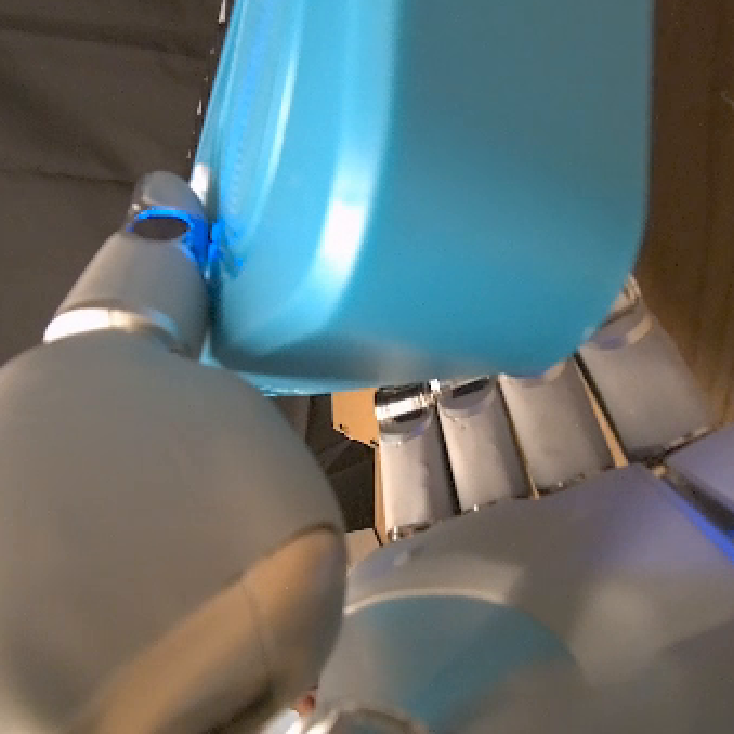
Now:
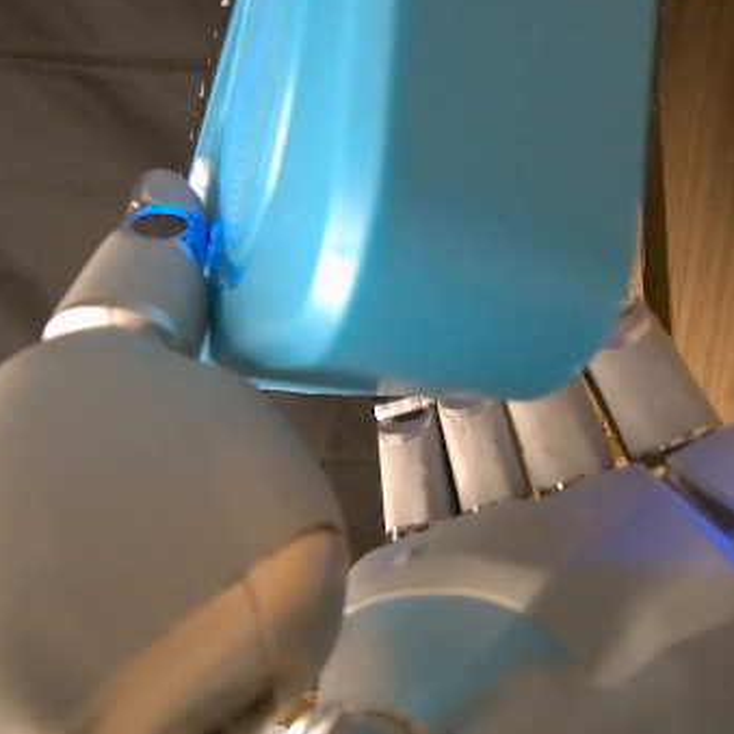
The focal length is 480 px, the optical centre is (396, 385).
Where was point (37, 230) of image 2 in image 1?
out of view
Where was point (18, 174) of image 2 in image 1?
out of view
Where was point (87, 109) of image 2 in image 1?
out of view
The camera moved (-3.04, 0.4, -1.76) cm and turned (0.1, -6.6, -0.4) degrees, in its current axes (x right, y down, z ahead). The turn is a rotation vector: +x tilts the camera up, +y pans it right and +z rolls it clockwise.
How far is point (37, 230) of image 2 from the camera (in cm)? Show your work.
Same point in image 1: out of view, so can't triangulate
Estimated depth ≈ 48.5 cm
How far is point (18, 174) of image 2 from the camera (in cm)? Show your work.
Same point in image 1: out of view, so can't triangulate
Estimated depth ≈ 46.6 cm
